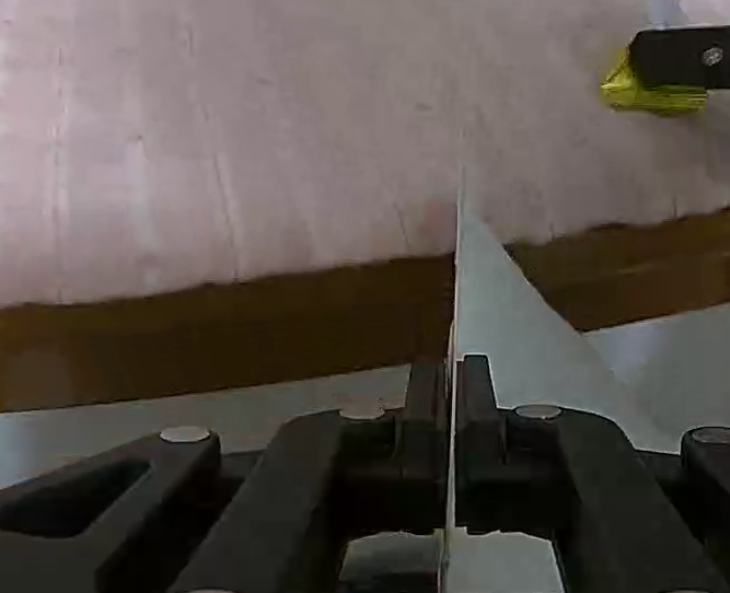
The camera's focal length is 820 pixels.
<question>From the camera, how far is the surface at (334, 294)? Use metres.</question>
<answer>approximately 0.210 metres</answer>
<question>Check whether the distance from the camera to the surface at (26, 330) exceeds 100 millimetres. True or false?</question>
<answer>true</answer>
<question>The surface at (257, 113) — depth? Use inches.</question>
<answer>approximately 9.4 inches</answer>
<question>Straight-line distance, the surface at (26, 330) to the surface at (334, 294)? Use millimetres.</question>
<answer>approximately 79 millimetres</answer>
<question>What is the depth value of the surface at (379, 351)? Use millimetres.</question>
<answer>approximately 232 millimetres</answer>
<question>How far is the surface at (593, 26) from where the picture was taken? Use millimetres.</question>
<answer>approximately 304 millimetres</answer>
